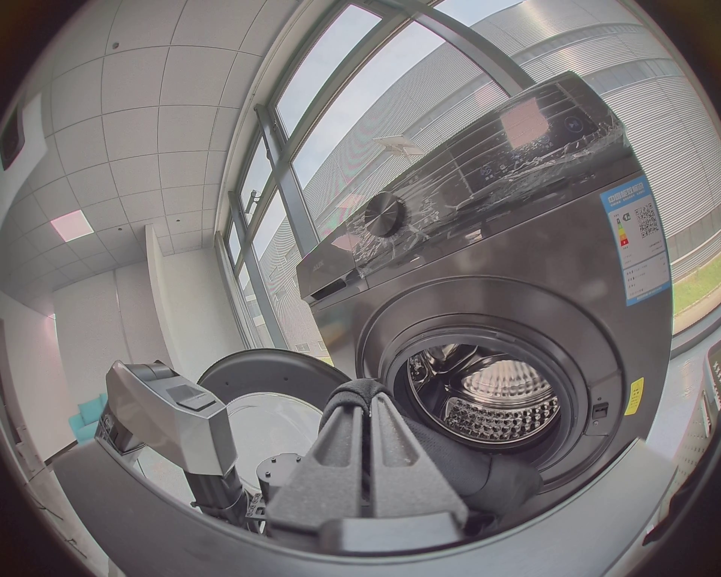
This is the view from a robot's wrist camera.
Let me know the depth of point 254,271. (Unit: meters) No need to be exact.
Approximately 2.41 meters.
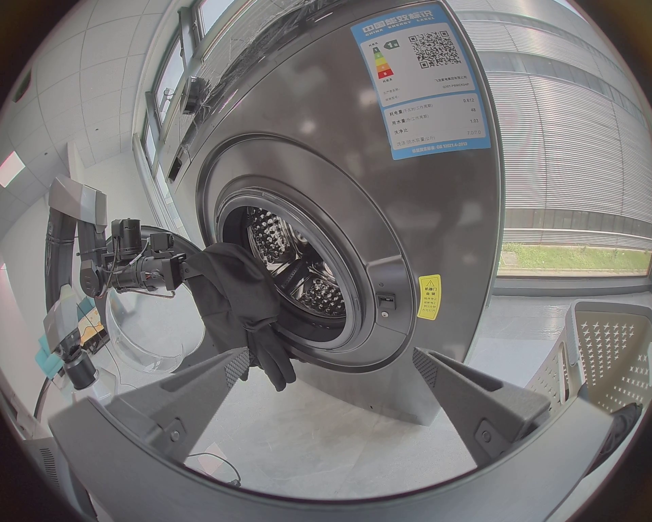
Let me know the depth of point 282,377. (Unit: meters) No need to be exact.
Approximately 0.38 meters.
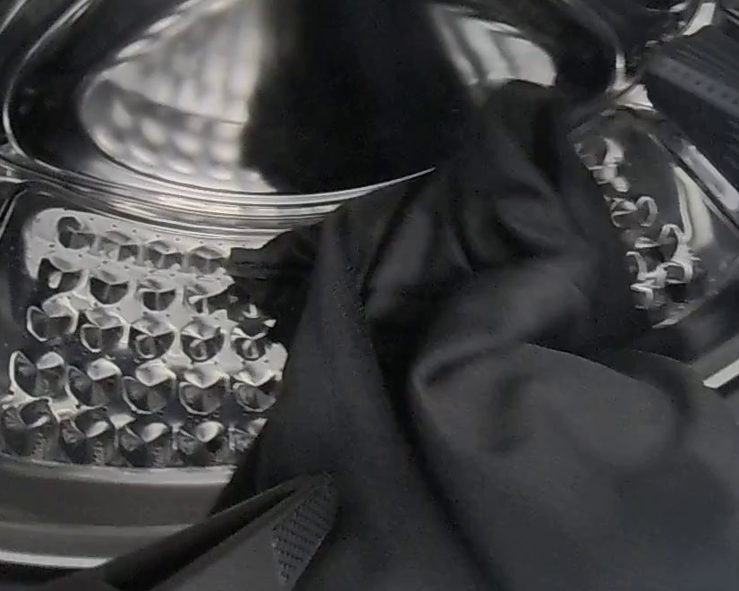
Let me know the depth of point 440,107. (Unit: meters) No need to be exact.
Approximately 0.26 meters.
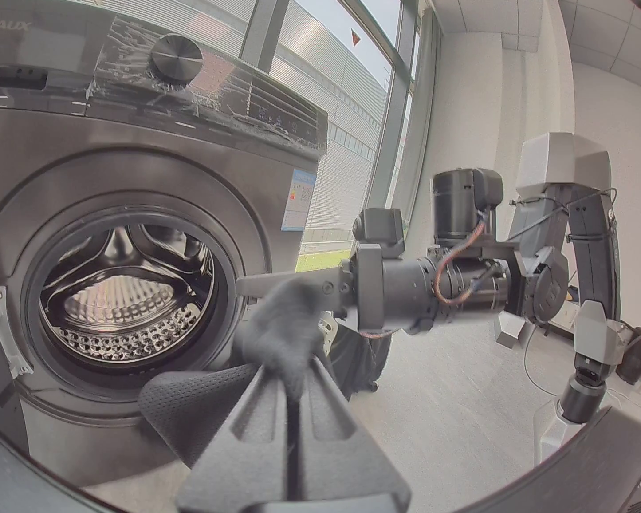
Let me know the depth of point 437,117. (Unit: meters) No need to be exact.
Approximately 1.93 meters.
